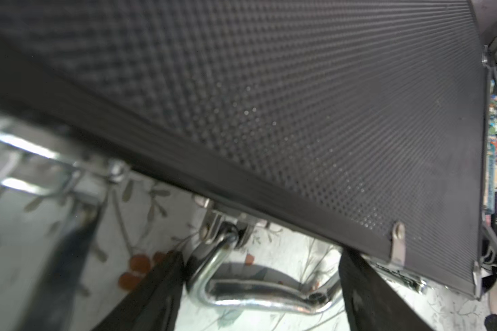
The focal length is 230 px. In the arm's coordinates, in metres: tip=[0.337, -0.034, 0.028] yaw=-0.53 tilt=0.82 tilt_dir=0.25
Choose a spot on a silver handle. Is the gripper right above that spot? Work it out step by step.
Silver handle: at (260, 297)
Going straight down, the gripper lands at: (243, 246)
Error right in the image ≈ 0.011 m
Error up in the image ≈ -0.026 m
Image right, in the arm's axes = (cos(yaw), sin(yaw)) = (cos(-0.53), sin(-0.53)) = (0.863, -0.506)
Image up, in the arm's axes = (-sin(yaw), cos(yaw)) = (0.506, 0.863)
Move = error right × image right + error up × image up = 0.011 × (0.863, -0.506) + (-0.026) × (0.506, 0.863) = (-0.004, -0.028) m
Goal = tip + move = (0.337, -0.034) + (-0.004, -0.028) = (0.333, -0.062) m
Length of the move = √((-0.004)² + (-0.028)²) = 0.028 m
Lined up (within 0.02 m)? 0.028 ≥ 0.02, so no
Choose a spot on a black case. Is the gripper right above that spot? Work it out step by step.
Black case: at (275, 71)
Going straight down, the gripper lands at: (243, 246)
Error right in the image ≈ -0.023 m (as if seen from straight overhead; perspective puts the point's pixel right of the landing spot)
Error up in the image ≈ 0.063 m
Image right, in the arm's axes = (cos(yaw), sin(yaw)) = (cos(-0.53), sin(-0.53)) = (0.863, -0.506)
Image up, in the arm's axes = (-sin(yaw), cos(yaw)) = (0.506, 0.863)
Move = error right × image right + error up × image up = -0.023 × (0.863, -0.506) + 0.063 × (0.506, 0.863) = (0.012, 0.066) m
Goal = tip + move = (0.337, -0.034) + (0.012, 0.066) = (0.349, 0.032) m
Length of the move = √(0.012² + 0.066²) = 0.067 m
Lined up (within 0.02 m)? 0.067 ≥ 0.02, so no
